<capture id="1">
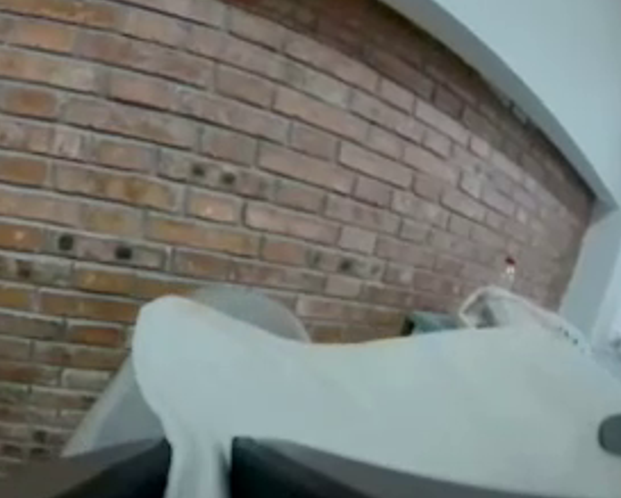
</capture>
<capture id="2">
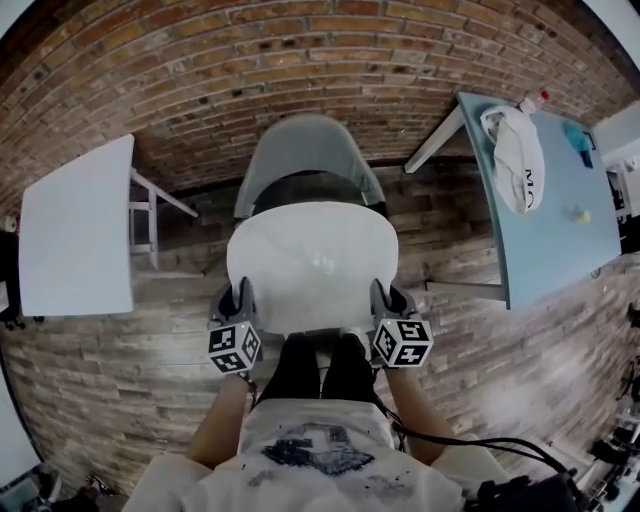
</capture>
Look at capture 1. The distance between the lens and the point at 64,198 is 48.4 cm.
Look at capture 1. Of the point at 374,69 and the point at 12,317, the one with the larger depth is the point at 374,69.
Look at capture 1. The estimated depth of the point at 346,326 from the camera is 90.0 cm.
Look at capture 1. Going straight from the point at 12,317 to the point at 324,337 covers 71.6 cm.
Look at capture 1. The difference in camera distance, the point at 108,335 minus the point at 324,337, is -29.3 cm.
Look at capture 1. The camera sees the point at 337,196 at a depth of 78.2 cm.
